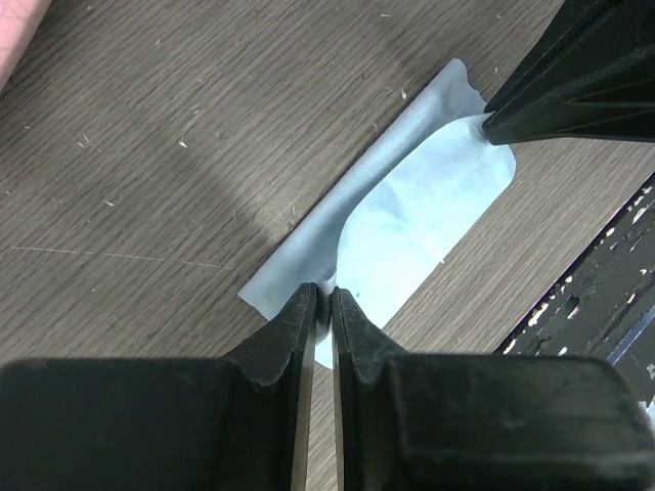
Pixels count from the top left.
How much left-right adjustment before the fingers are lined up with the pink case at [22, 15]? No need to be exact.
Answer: Should be 7 centimetres left.
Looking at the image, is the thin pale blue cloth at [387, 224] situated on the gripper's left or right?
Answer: For the thin pale blue cloth at [387, 224], it's right.
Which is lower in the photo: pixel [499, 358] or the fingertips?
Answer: Pixel [499, 358] is lower in the photo.
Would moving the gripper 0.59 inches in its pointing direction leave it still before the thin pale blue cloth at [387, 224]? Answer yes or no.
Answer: yes
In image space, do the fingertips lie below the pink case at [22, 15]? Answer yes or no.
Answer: Yes.
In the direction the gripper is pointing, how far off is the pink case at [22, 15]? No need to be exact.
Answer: 2 centimetres from the fingertips.
